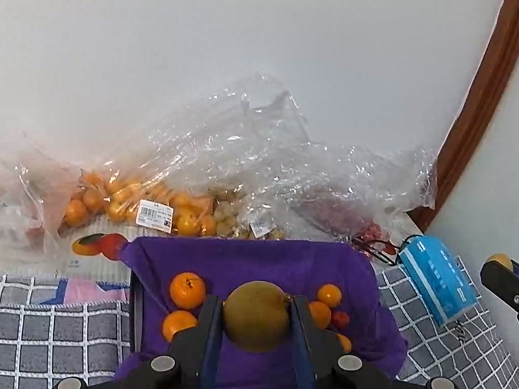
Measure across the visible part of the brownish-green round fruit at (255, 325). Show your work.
Physical span ≈ 2.8 cm
Opposite edges: (255, 352), (256, 281)
Span in the image = √((256 − 255)² + (352 − 281)²) = 71 px
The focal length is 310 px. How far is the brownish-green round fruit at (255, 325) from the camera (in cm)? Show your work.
Depth = focal length × physical span / span in the image = 310 × 2.8 / 71 = 12.2 cm
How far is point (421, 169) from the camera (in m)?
0.54
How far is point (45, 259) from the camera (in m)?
0.34
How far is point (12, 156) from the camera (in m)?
0.25
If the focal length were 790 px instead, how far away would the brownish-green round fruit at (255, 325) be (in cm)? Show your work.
Depth = focal length × physical span / span in the image = 790 × 2.8 / 71 = 31.2 cm
